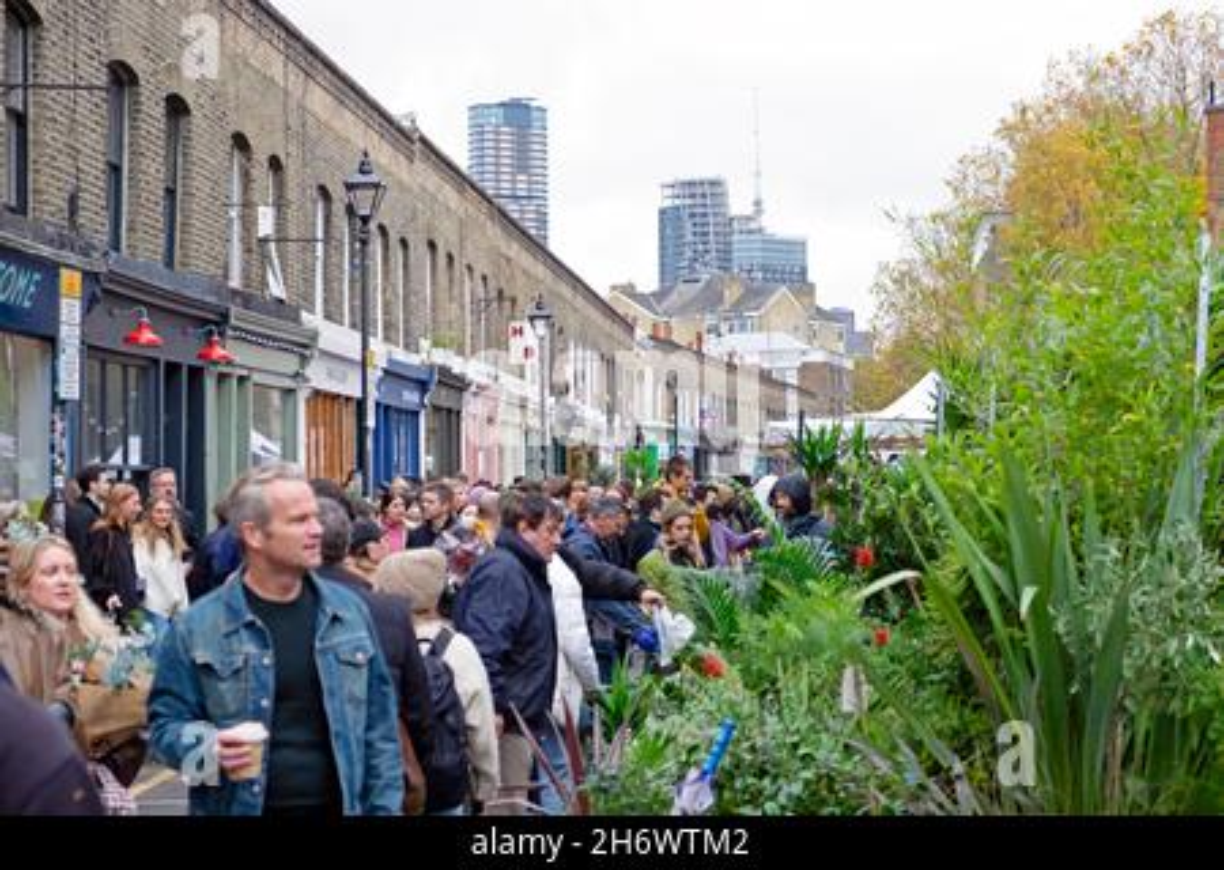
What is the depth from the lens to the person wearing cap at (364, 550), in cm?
883.6
